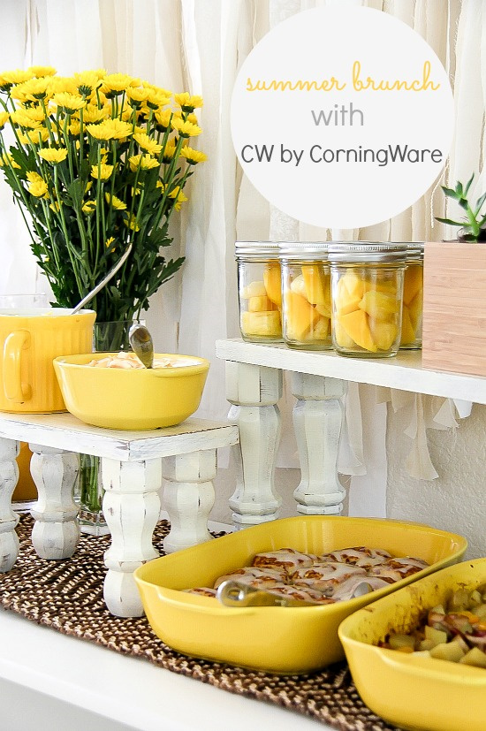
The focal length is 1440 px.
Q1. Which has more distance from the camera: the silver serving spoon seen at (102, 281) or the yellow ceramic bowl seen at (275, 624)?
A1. Probably the silver serving spoon.

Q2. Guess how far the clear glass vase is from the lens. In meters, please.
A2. It's 1.76 metres away.

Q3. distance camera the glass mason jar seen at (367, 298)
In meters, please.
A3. That's 1.44 metres.

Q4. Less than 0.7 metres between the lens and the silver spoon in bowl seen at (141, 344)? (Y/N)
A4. N.

